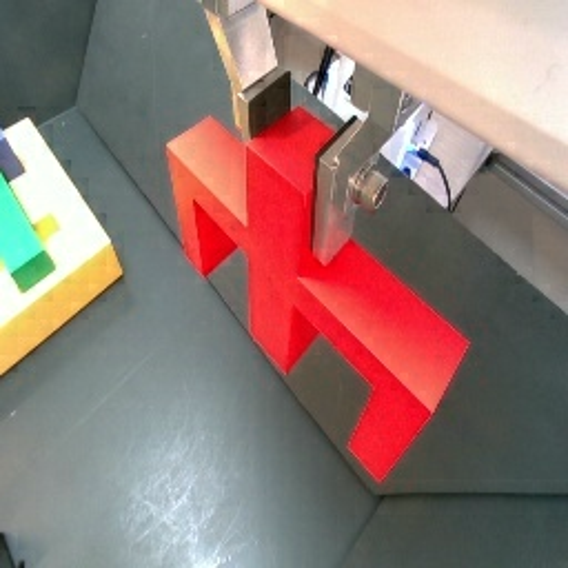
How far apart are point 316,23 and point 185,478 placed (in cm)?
34.7

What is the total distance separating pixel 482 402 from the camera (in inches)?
11.51

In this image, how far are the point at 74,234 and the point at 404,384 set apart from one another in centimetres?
40.7

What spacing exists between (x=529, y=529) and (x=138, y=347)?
0.40 meters

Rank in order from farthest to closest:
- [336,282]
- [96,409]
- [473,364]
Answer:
[96,409] → [473,364] → [336,282]

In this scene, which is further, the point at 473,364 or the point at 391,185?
the point at 391,185

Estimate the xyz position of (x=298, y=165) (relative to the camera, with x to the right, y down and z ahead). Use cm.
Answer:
(0.7, -3.2, 12.4)

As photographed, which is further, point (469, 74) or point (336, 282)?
point (336, 282)

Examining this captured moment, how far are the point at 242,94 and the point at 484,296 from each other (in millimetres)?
253

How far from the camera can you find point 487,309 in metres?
0.29

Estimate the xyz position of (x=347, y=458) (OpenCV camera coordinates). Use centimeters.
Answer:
(7.2, 13.6, 35.9)

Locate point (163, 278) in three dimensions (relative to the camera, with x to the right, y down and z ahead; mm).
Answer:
(-148, -5, 448)

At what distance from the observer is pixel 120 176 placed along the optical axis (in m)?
0.52

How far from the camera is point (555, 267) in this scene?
551 mm

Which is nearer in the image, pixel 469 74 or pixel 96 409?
pixel 469 74

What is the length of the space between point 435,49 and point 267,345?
14.5cm

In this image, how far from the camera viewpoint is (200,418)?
37.6 centimetres

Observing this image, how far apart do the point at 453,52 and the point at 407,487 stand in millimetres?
332

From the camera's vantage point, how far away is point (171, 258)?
462mm

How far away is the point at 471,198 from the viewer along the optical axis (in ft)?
1.99

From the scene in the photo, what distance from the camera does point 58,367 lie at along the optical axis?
391mm

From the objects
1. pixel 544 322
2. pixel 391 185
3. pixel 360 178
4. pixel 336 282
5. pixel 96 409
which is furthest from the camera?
pixel 96 409

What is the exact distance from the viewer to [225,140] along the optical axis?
0.18 meters
